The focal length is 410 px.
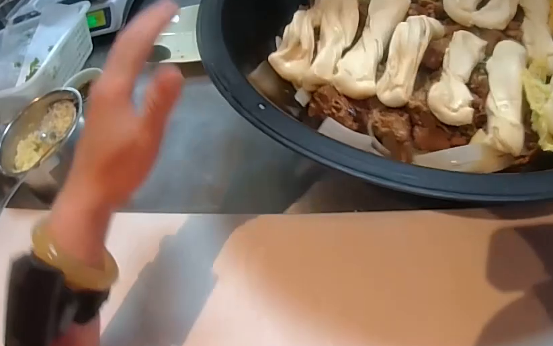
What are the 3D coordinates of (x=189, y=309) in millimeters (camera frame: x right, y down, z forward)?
(-85, 131, 377)

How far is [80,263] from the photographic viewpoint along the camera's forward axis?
260mm

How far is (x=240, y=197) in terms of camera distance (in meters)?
0.48

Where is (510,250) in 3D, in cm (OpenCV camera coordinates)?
(21.9, 7.5, 34.0)

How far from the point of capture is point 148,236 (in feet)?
1.42

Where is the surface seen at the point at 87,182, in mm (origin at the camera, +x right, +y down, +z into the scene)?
(-122, 7, 248)

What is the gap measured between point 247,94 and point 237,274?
6.86 inches

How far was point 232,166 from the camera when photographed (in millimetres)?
512

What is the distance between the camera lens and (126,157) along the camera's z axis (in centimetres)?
24.6

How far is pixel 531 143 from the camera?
343mm

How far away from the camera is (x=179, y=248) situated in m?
0.41

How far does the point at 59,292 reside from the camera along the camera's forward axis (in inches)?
9.00

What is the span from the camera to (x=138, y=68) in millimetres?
248

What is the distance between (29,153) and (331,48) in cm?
46.0

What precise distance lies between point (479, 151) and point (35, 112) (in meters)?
0.59
